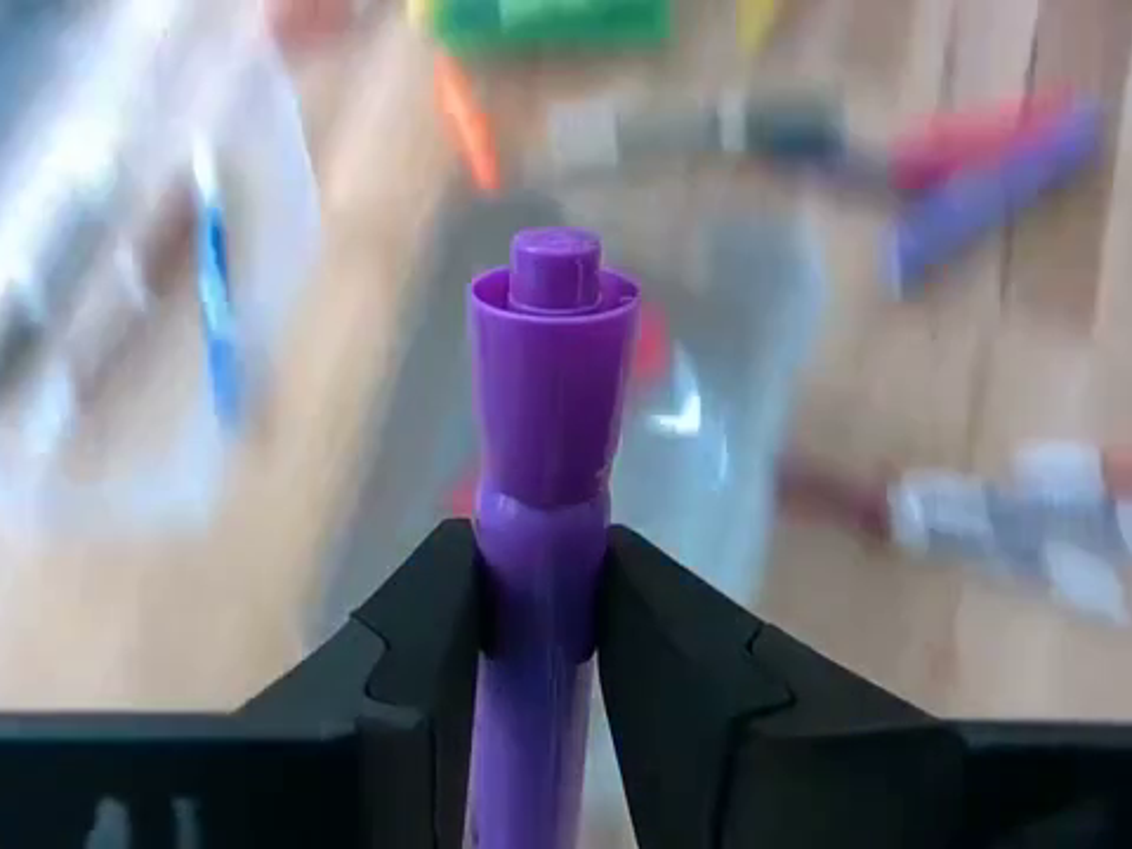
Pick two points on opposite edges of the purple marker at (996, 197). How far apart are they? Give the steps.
True size ≈ 2.7 cm
Opposite edges: (976, 170), (1011, 218)
Size in pixels = √((1011 - 976)² + (218 - 170)²) = 59 px
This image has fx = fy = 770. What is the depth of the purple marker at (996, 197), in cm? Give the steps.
Depth = focal length × true size / size in pixels = 770 × 2.7 / 59 = 35.2 cm
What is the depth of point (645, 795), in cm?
7.9
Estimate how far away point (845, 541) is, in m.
0.310
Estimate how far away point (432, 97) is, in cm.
38.4
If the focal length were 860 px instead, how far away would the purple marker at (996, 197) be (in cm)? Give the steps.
Depth = focal length × true size / size in pixels = 860 × 2.7 / 59 = 39.4 cm
